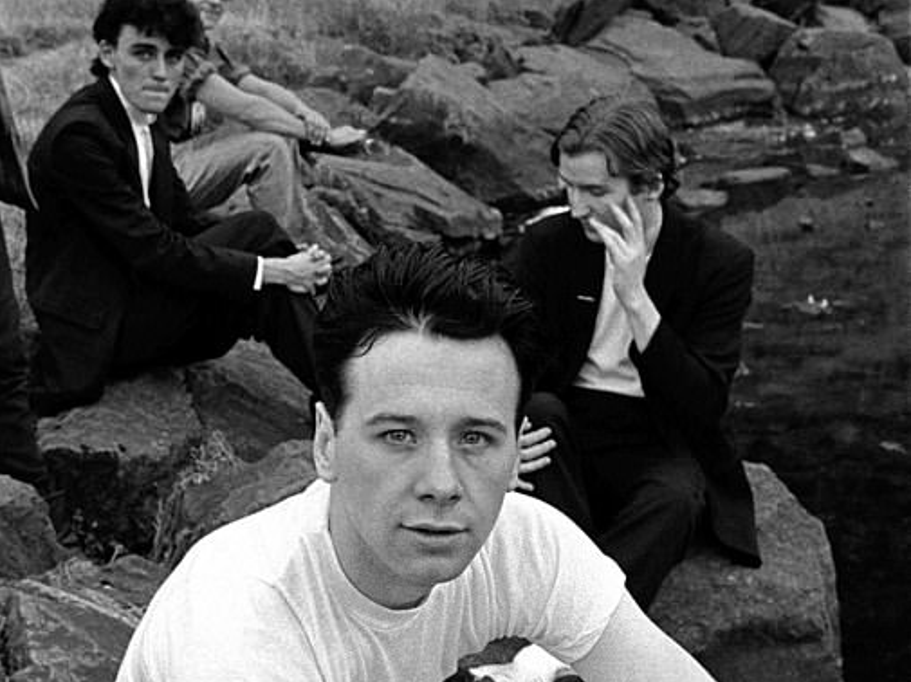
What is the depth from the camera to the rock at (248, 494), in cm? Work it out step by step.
Edge pixels: (168, 536), (311, 455)
Real size across the view ≈ 37.8 cm
Size in the image = √((311 - 168)² + (536 - 455)²) = 164 px
Focal length ≈ 1820 px
Distance = focal length · real size / size in the image = 1820 · 37.8 / 164 = 419.5 cm
